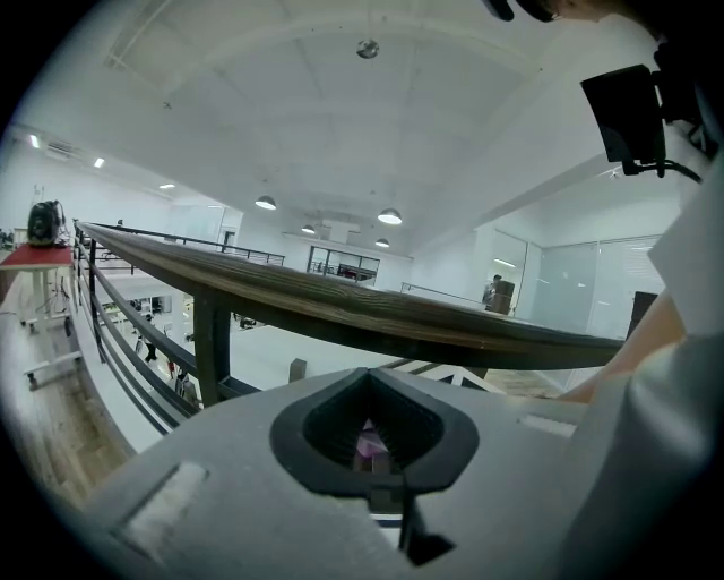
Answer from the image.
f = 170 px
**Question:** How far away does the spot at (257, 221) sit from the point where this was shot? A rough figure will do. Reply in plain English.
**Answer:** The camera is 5.6 m from the spot at (257, 221).

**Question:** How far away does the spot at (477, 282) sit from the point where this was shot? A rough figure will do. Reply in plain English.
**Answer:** The camera is 2.6 m from the spot at (477, 282).

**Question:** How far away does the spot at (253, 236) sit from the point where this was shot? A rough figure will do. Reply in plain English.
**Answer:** The camera is 5.6 m from the spot at (253, 236).

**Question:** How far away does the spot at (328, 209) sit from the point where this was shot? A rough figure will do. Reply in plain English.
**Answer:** The camera is 6.3 m from the spot at (328, 209).

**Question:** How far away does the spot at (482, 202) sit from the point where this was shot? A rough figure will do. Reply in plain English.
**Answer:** The camera is 2.0 m from the spot at (482, 202).

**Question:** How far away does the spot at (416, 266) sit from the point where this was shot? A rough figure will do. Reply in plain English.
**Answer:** The camera is 6.4 m from the spot at (416, 266).

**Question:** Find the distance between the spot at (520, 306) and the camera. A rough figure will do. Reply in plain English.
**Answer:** Around 2.6 m.

